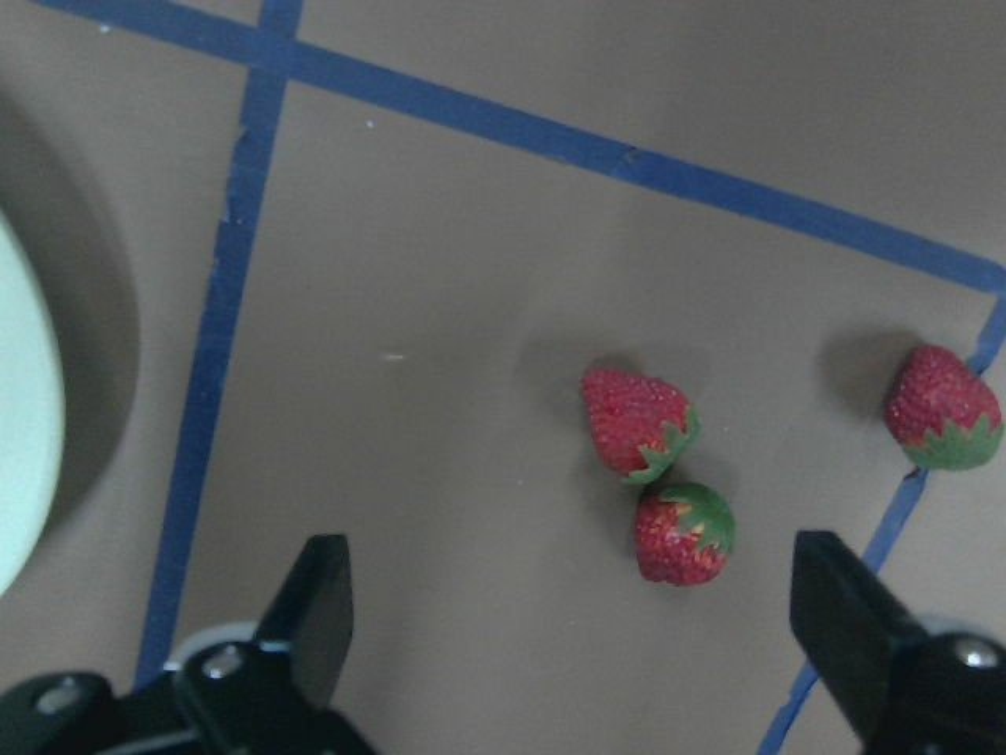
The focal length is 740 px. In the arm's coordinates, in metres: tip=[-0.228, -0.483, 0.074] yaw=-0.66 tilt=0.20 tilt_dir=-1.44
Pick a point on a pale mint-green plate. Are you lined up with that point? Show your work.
Pale mint-green plate: at (29, 354)
Going straight down, the gripper lands at: (521, 414)
Error right in the image ≈ -0.127 m
Error up in the image ≈ 0.035 m
Image right, in the arm's axes = (cos(yaw), sin(yaw)) = (cos(-0.66), sin(-0.66)) = (0.790, -0.613)
Image up, in the arm's axes = (-sin(yaw), cos(yaw)) = (0.613, 0.790)
Move = error right * image right + error up * image up = -0.127 * (0.790, -0.613) + 0.035 * (0.613, 0.790) = (-0.079, 0.106) m
Target = tip + move = (-0.228, -0.483) + (-0.079, 0.106) = (-0.307, -0.377) m
Distance to move = sqrt((-0.079)^2 + 0.106^2) = 0.132 m
Lined up (within 0.02 m)? 0.132 >= 0.02, so no
